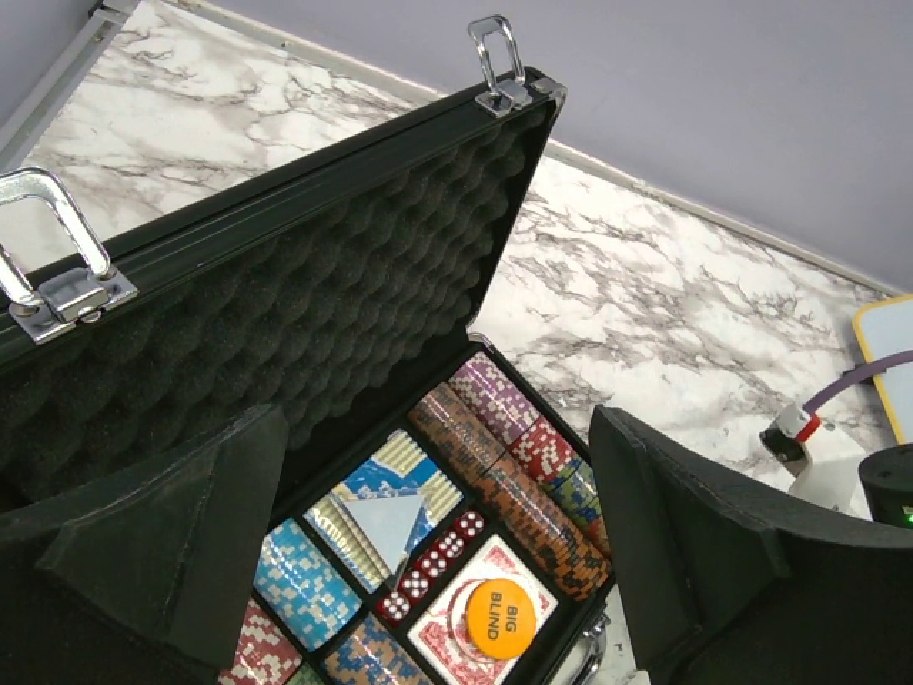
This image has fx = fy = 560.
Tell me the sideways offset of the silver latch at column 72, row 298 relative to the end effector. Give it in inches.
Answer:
left: 4 in
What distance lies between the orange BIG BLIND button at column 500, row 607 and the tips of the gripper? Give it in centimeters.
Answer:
26 cm
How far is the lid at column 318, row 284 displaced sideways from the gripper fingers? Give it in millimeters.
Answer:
left: 58 mm
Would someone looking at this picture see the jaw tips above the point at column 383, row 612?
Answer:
yes
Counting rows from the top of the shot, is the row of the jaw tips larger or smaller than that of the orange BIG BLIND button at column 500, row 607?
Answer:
smaller
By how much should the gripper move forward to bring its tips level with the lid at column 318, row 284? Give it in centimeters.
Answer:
11 cm
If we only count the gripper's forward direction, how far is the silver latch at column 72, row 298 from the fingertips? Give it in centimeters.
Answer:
2 cm
